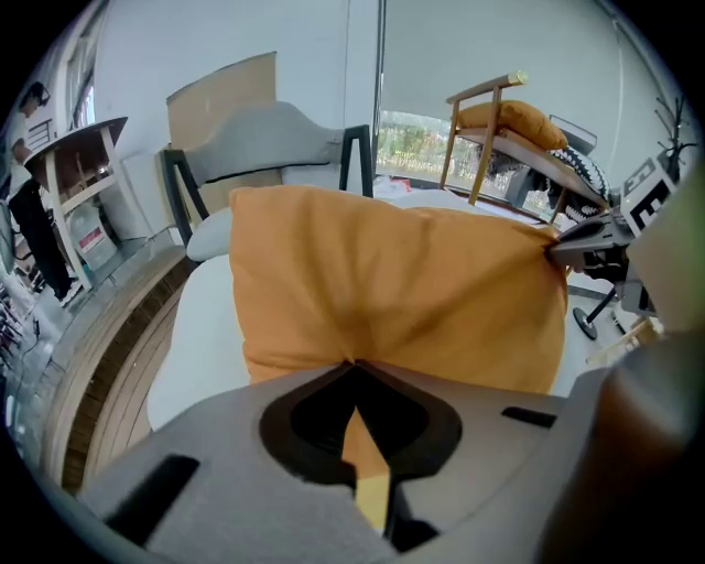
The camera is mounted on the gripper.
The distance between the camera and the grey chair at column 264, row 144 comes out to 43.6 cm.
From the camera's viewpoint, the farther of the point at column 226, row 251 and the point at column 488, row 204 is the point at column 488, row 204.
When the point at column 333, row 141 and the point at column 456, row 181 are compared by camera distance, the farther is the point at column 456, row 181.
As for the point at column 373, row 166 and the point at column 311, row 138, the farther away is the point at column 373, row 166.
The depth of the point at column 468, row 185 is 75.9 cm.
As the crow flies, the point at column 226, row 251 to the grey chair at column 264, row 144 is 47.4 cm.
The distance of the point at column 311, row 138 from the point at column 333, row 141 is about 9.3 cm.
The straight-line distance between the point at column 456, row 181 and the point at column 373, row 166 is 47.4 cm.
